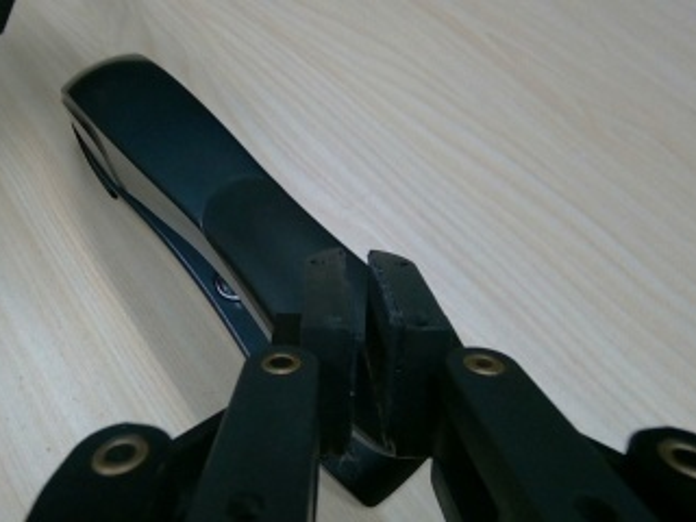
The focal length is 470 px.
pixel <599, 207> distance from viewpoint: 26.0 centimetres
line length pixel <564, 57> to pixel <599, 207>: 11.2 centimetres
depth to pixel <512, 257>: 24.3 centimetres
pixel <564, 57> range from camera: 30.8 centimetres
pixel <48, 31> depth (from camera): 29.1 centimetres
